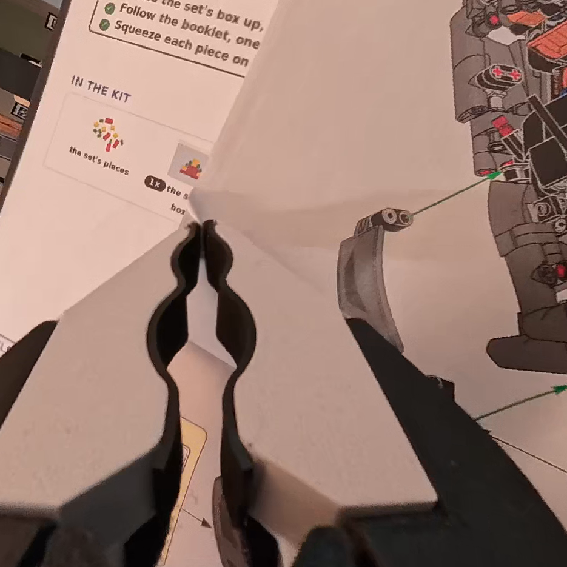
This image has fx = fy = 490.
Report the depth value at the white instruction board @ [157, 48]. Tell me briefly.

The white instruction board @ [157, 48] sits 179 millimeters from the camera.

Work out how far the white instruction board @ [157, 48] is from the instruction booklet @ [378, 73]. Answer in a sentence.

A straight line from the white instruction board @ [157, 48] to the instruction booklet @ [378, 73] would be 84 millimeters long.

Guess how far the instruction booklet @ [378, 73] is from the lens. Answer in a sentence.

From where the picture was taken, the instruction booklet @ [378, 73] is about 153 millimeters away.

